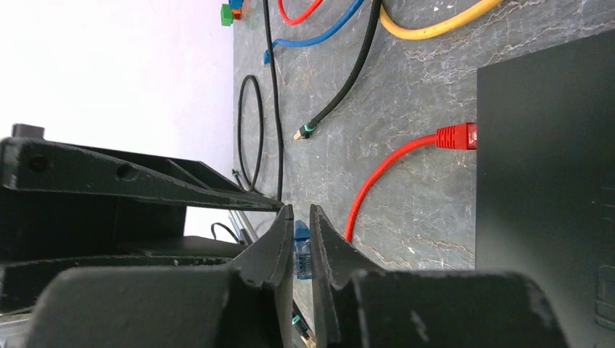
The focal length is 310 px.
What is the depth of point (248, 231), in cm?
69.6
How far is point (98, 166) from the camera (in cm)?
14.6
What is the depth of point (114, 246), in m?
0.17
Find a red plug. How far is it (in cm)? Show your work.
Position in the image: (455, 137)
Endpoints: (456, 125), (456, 148)
Apparent size = 148 − 125 = 23 px
True size ≈ 1.2 cm
Distance = focal length × true size ÷ apparent size = 310 × 1.2 ÷ 23 = 16.2 cm
